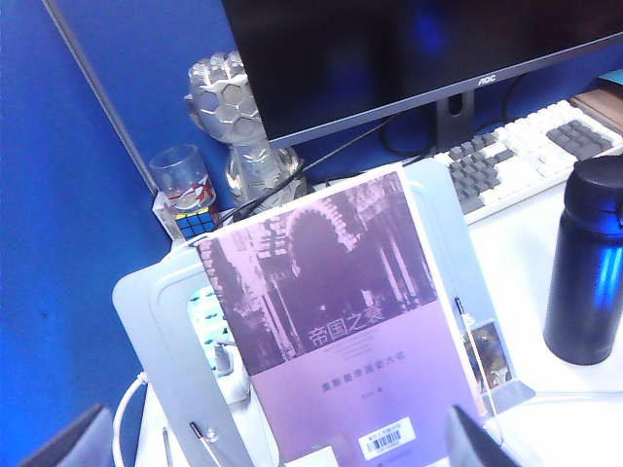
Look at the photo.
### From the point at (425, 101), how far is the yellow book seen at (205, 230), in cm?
I can't spot any yellow book.

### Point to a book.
(340, 321)

